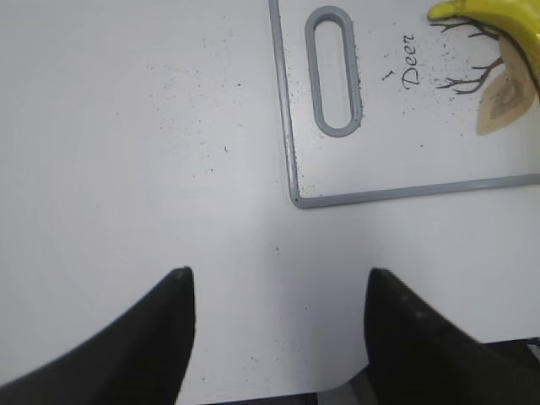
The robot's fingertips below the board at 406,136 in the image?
yes
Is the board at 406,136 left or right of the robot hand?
right
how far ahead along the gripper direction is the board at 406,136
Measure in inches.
10 inches
